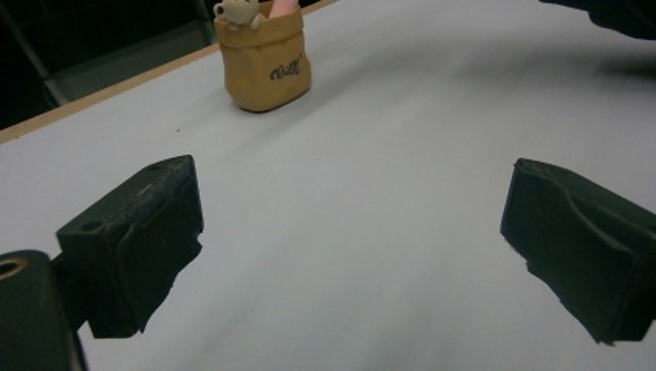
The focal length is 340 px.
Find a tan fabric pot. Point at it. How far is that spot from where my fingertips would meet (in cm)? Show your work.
Where the fingertips would meet: pixel (357, 191), depth ~ 11.2 cm
Tan fabric pot: pixel (265, 57), depth ~ 28.6 cm
Forward = object depth - fingertip depth = 28.6 - 11.2 = 17.4 cm
Right of the fingertips ~ -6.3 cm
Down from the fingertips ~ -11.1 cm
Straight-line distance = sqrt(forward**2 + right**2 + down**2) = sqrt(17.4**2 + (-6.3)**2 + (-11.1)**2) = 21.6 cm
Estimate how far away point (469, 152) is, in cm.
24.1
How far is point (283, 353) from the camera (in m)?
0.15
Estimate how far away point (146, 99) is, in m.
0.37
